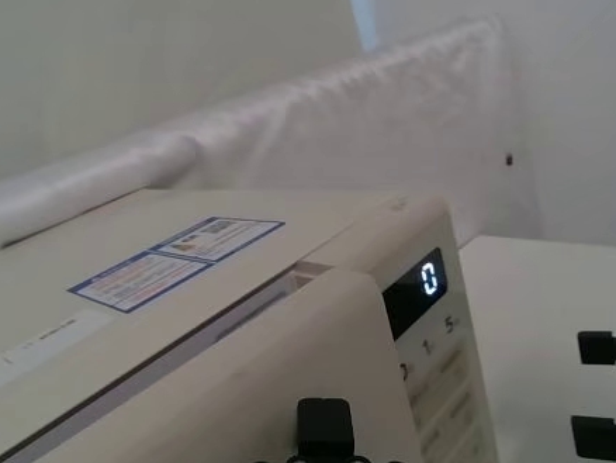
Does the spot at pixel (30, 23) lie farther from the camera than the spot at pixel (478, 207)? True or false?
False
Please verify whether the lens is less than 700 millimetres from the spot at pixel (30, 193). True or false?
True
Please verify whether the lens is less than 700 millimetres from the spot at pixel (168, 144). True or false?
True
How far is the spot at pixel (9, 28) from where the picture was taken? No need to be exact.
485 millimetres
